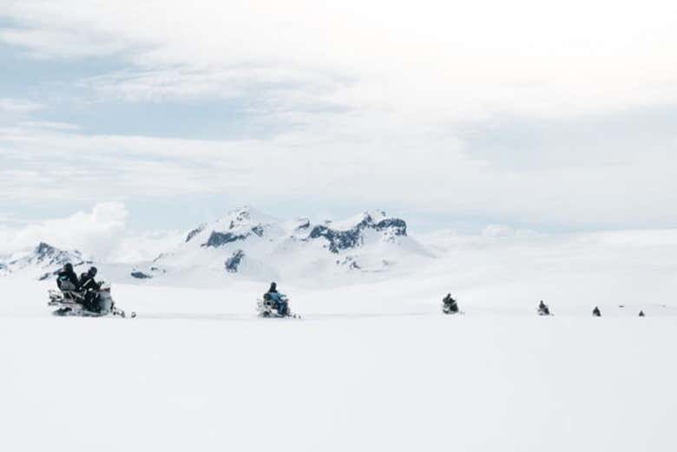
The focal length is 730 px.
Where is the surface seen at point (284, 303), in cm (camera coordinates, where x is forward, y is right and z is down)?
(4703, -350, 498)

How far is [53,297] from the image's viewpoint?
40.8 meters

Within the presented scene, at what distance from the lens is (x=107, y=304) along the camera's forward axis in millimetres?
42156

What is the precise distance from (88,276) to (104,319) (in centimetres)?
1470

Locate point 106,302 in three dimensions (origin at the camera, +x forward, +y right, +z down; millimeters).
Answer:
(42219, -13433, 4419)

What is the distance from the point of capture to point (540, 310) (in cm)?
7394

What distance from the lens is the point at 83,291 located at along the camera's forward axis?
41.8 m

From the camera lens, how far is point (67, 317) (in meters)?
31.8

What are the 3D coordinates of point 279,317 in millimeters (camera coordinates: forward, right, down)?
(43562, -3549, 5492)

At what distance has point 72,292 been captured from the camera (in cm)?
4125

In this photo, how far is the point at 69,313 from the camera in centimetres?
4066

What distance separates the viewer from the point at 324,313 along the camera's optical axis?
194ft

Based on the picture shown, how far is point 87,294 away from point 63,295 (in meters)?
1.26

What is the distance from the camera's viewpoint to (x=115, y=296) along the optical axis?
68312 millimetres
